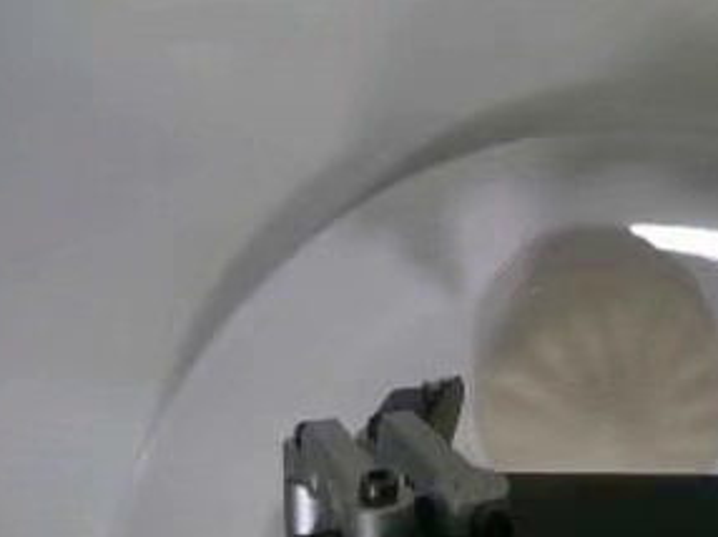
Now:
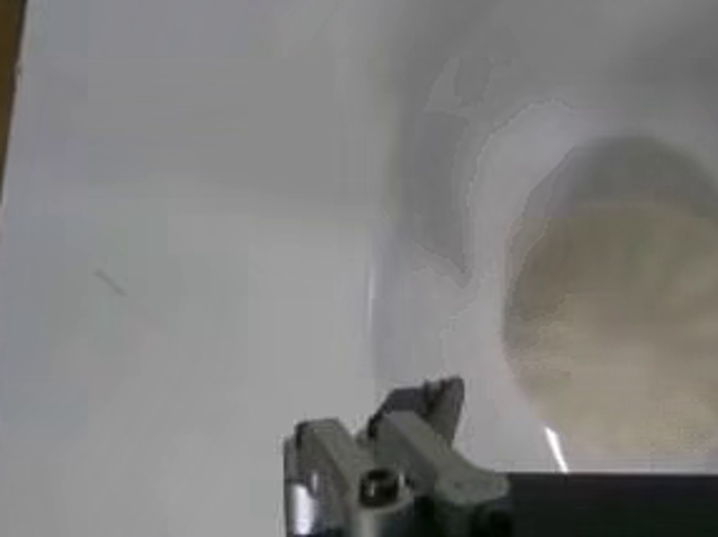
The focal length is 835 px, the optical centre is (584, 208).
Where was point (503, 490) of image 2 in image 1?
on the gripper
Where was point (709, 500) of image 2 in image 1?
on the gripper
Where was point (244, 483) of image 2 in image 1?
out of view
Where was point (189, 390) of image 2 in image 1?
out of view
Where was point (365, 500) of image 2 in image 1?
on the gripper
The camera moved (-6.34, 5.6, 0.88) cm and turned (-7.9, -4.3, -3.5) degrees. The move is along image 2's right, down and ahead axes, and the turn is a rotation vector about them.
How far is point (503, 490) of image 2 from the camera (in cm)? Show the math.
In image 1: it moves with the camera, so can't triangulate
Estimated depth ≈ 15.0 cm
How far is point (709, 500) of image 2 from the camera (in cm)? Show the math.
In image 1: it moves with the camera, so can't triangulate
Estimated depth ≈ 15.6 cm
